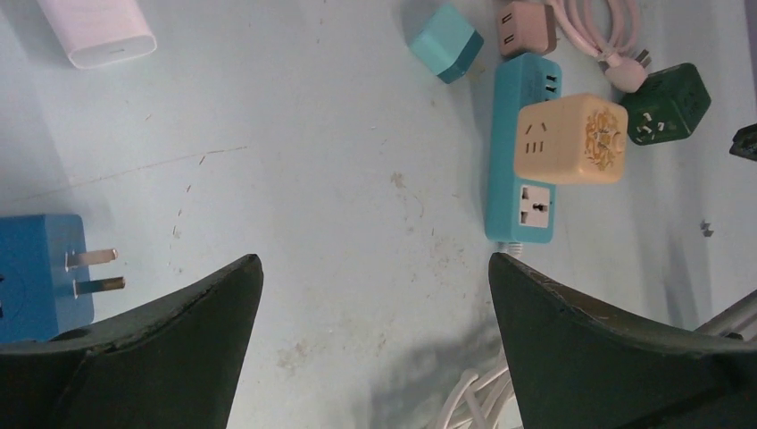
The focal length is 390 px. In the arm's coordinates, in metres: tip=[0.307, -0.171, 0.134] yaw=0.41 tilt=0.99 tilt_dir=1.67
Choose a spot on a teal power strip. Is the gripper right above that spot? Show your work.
Teal power strip: at (529, 76)
Going straight down, the gripper lands at: (299, 247)
Error right in the image ≈ 0.184 m
Error up in the image ≈ 0.139 m
Image right, in the arm's axes = (cos(yaw), sin(yaw)) = (cos(0.41), sin(0.41)) = (0.917, 0.399)
Image up, in the arm's axes = (-sin(yaw), cos(yaw)) = (-0.399, 0.917)
Move = error right × image right + error up × image up = 0.184 × (0.917, 0.399) + 0.139 × (-0.399, 0.917) = (0.113, 0.201) m
New position = tip + move = (0.307, -0.171) + (0.113, 0.201) = (0.420, 0.030) m
Length of the move = √(0.113² + 0.201²) = 0.231 m
Lined up (within 0.02 m)? 0.231 ≥ 0.02, so no
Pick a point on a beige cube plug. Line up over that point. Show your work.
Beige cube plug: at (571, 136)
Going straight down, the gripper lands at: (299, 247)
Error right in the image ≈ 0.168 m
Error up in the image ≈ 0.076 m
Image right, in the arm's axes = (cos(yaw), sin(yaw)) = (cos(0.41), sin(0.41)) = (0.917, 0.399)
Image up, in the arm's axes = (-sin(yaw), cos(yaw)) = (-0.399, 0.917)
Move = error right × image right + error up × image up = 0.168 × (0.917, 0.399) + 0.076 × (-0.399, 0.917) = (0.124, 0.137) m
New position = tip + move = (0.307, -0.171) + (0.124, 0.137) = (0.431, -0.034) m
Length of the move = √(0.124² + 0.137²) = 0.185 m
Lined up before the move (within 0.02 m)? 0.185 ≥ 0.02, so no
